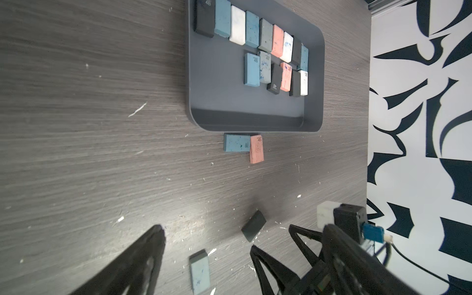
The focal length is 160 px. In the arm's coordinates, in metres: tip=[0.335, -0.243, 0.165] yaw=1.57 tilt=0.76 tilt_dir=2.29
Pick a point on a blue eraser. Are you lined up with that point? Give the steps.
Blue eraser: pixel (223, 15)
Spot straight below the gripper: (175, 183)
Gap right in the picture: about 0.061 m
Gap up in the picture: about 0.215 m
Picture right, in the arm's axes = (cos(yaw), sin(yaw)) = (cos(1.57), sin(1.57)) = (0.001, 1.000)
Picture up, in the arm's axes = (-sin(yaw), cos(yaw)) = (-1.000, 0.001)
Move = gap right * picture right + gap up * picture up = 0.061 * (0.001, 1.000) + 0.215 * (-1.000, 0.001) = (-0.215, 0.061) m
Target = tip + move = (0.335, -0.243) + (-0.215, 0.061) = (0.120, -0.182) m
Length of the move = sqrt((-0.215)^2 + 0.061^2) = 0.223 m
Lined up (within 0.02 m)? 0.223 >= 0.02, so no
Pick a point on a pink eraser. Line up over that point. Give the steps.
Pink eraser: pixel (277, 36)
Spot straight below the gripper: (175, 183)
Gap right in the picture: about 0.170 m
Gap up in the picture: about 0.225 m
Picture right, in the arm's axes = (cos(yaw), sin(yaw)) = (cos(1.57), sin(1.57)) = (0.001, 1.000)
Picture up, in the arm's axes = (-sin(yaw), cos(yaw)) = (-1.000, 0.001)
Move = gap right * picture right + gap up * picture up = 0.170 * (0.001, 1.000) + 0.225 * (-1.000, 0.001) = (-0.225, 0.170) m
Target = tip + move = (0.335, -0.243) + (-0.225, 0.170) = (0.110, -0.073) m
Length of the move = sqrt((-0.225)^2 + 0.170^2) = 0.282 m
Lined up to begin with (within 0.02 m)? 0.282 >= 0.02, so no
